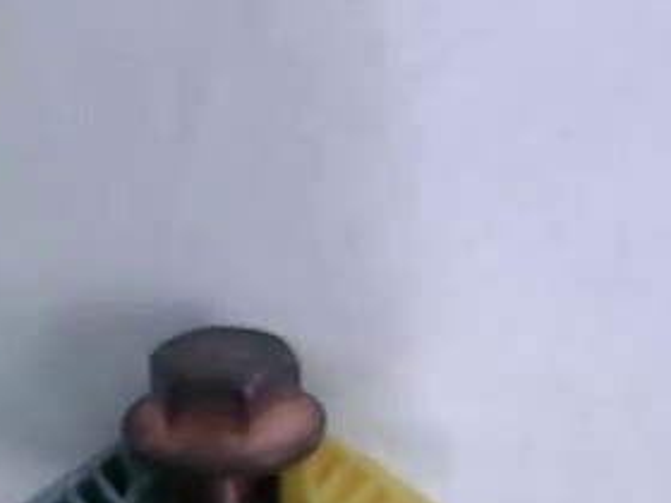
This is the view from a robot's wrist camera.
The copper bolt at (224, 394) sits 4.2 inches from the camera.
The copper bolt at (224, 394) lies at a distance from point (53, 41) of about 1.6 inches.
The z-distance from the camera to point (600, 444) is 5.1 inches.
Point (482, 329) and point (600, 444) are 0.8 inches apart.
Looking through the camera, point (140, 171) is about 4.5 inches away.
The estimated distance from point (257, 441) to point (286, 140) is 1.3 inches.
